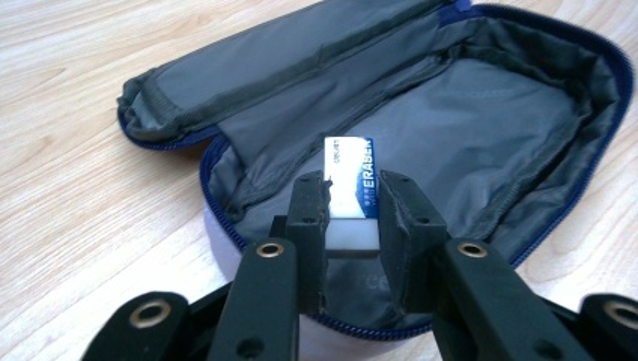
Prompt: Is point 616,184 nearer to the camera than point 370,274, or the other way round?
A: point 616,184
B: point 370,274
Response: B: point 370,274

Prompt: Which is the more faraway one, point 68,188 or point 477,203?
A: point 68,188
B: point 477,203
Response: A: point 68,188

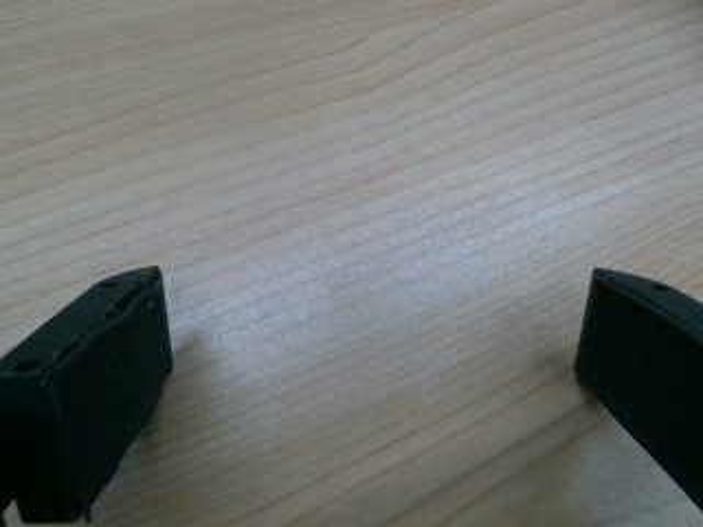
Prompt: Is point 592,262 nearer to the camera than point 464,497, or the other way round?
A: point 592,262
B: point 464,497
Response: B: point 464,497

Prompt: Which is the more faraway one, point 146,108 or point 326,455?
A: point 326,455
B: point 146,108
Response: B: point 146,108

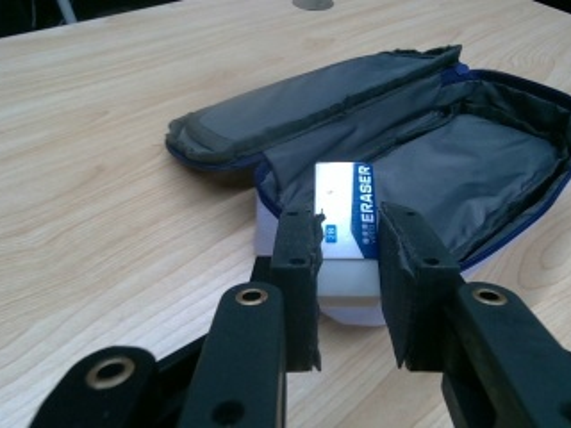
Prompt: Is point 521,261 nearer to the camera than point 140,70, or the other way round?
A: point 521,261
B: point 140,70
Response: A: point 521,261

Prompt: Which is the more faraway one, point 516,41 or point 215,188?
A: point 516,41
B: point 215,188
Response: A: point 516,41

